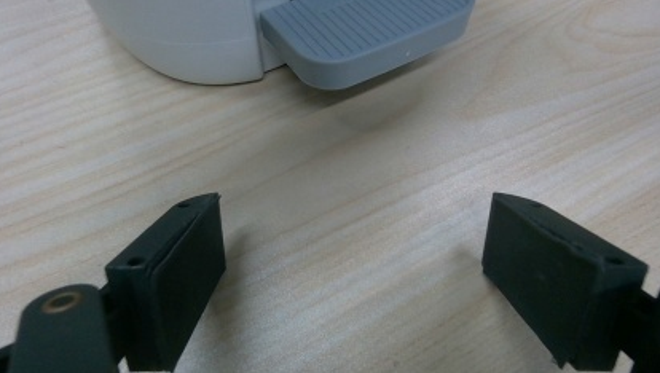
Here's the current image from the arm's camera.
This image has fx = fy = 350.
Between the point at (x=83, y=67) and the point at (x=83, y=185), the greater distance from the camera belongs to the point at (x=83, y=67).
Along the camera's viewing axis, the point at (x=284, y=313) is 9.8 cm out.
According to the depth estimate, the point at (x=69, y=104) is 13.5 cm from the camera.
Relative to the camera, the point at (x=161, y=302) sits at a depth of 6.1 cm.
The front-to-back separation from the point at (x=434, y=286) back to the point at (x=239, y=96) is 3.5 cm.
